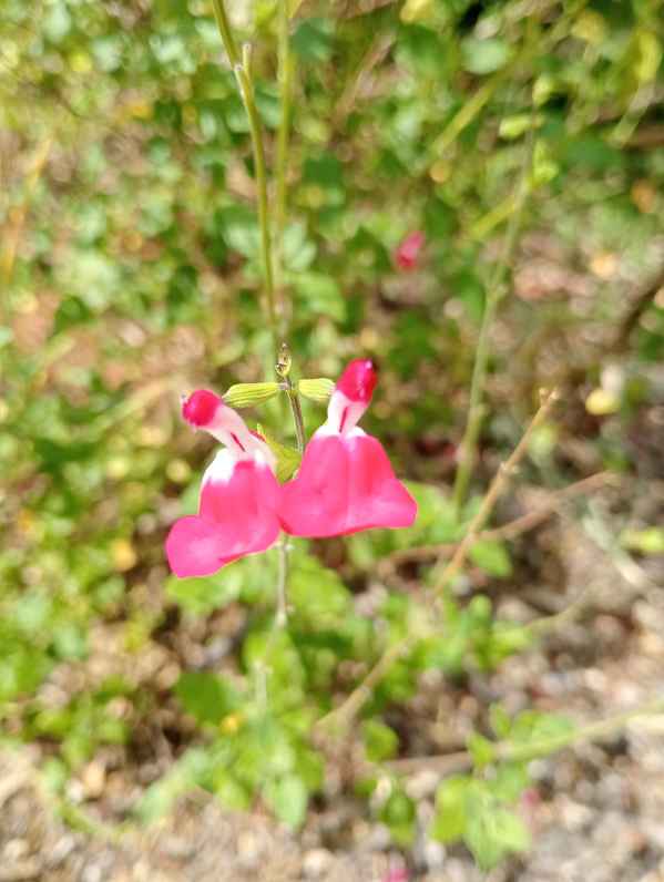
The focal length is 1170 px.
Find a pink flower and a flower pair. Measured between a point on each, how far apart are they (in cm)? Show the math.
Pink flower: at (226, 495), depth ≈ 16.8 cm
Flower pair: at (297, 503), depth ≈ 16.3 cm
Difference across the image ≈ 1.0 cm
Depth difference = 16.8 − 16.3 = 0.5 cm
Total distance = √(difference across the image² + depth difference²) = √(1.0² + 0.5²) = 1.1 cm
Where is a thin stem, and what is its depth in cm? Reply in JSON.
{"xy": [483, 340], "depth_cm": 22.7}
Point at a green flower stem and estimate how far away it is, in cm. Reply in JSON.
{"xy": [261, 188], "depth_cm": 18.0}
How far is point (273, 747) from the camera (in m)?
0.22
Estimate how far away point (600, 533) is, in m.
0.31
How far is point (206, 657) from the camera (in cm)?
28.7
